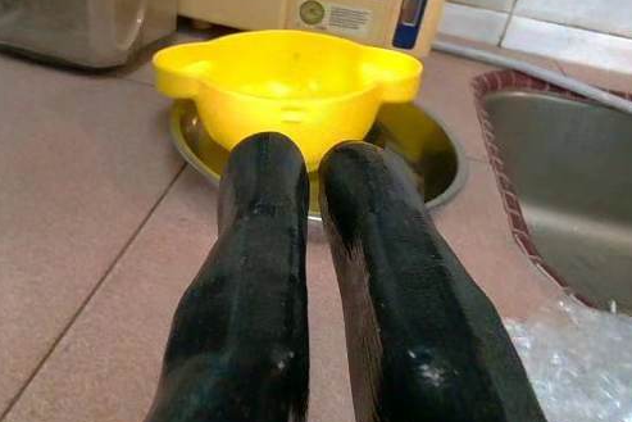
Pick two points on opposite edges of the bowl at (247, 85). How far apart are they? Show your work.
Real size ≈ 11.8 cm
Edges: (153, 63), (376, 117)
Size in the image = √((376 - 153)² + (117 - 63)²) = 229 px
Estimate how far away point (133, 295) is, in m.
0.20
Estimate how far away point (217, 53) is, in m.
0.30
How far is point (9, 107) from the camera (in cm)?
30.8
